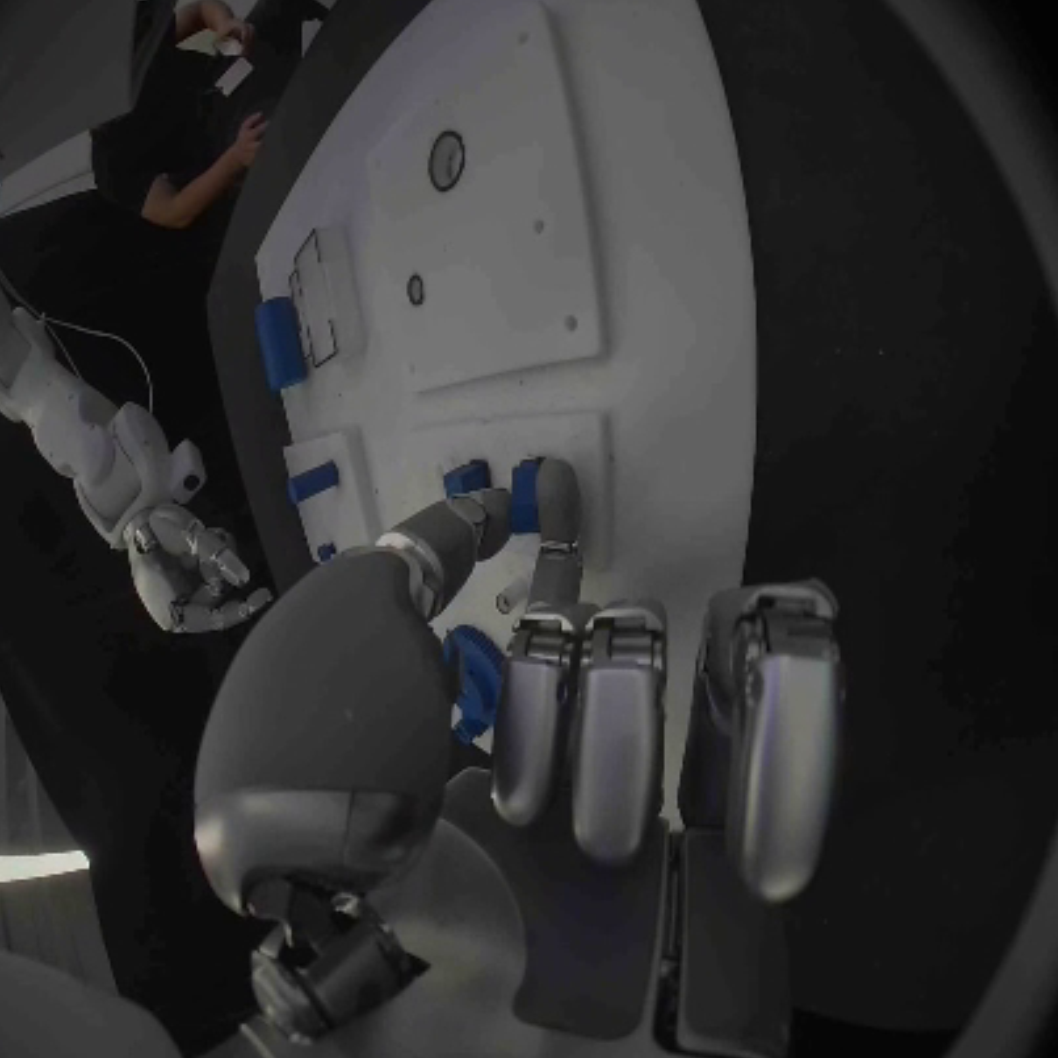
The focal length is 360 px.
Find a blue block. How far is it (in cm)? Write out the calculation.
Location: (276, 318)
Edge pixels: (272, 300), (287, 383)
Size in the image = √((287 - 272)² + (383 - 300)²) = 84 px
Real size ≈ 5.4 cm
Depth = focal length · real size / size in the image = 360 · 5.4 / 84 = 23.1 cm
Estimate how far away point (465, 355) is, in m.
0.138
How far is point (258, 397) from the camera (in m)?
0.364
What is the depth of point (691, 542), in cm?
11.0
